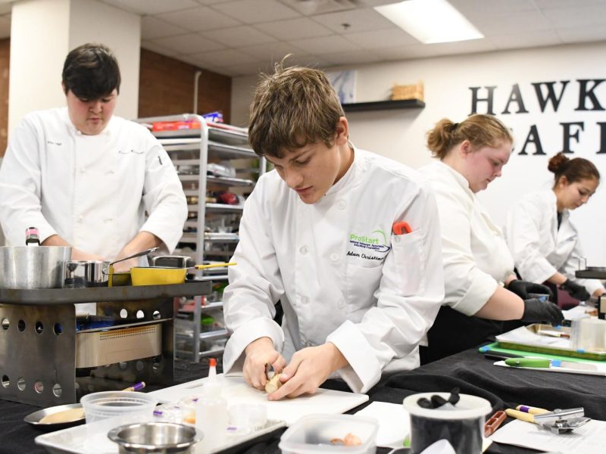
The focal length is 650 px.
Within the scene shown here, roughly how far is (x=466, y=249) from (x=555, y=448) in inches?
48.3

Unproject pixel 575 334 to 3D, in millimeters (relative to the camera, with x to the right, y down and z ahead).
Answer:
(852, 338, 2013)

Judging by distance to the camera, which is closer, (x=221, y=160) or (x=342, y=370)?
(x=342, y=370)

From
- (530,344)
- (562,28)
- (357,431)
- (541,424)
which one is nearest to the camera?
(357,431)

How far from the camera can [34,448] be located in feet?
3.54

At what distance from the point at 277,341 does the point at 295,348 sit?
206 millimetres

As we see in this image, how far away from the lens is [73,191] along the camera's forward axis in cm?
251

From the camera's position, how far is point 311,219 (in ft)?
5.55

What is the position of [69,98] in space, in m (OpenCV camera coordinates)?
(-0.87, -0.48, 2.44)

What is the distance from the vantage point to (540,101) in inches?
251

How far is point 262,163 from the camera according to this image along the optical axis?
533 cm

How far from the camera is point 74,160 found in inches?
99.1

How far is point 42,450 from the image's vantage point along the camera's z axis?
1064 mm

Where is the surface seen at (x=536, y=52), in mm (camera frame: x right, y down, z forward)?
(2311, -1727, 6368)

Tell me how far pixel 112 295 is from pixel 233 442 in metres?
0.50

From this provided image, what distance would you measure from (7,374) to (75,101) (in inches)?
50.3

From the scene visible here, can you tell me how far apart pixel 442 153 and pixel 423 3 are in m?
3.21

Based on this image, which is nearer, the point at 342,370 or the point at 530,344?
the point at 342,370

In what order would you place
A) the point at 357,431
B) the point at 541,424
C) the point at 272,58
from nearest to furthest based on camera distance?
the point at 357,431 → the point at 541,424 → the point at 272,58

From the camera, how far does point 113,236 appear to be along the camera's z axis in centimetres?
257

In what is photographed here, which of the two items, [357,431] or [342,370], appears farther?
[342,370]

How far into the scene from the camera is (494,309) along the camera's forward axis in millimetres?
2209

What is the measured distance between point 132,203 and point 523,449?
1.89m
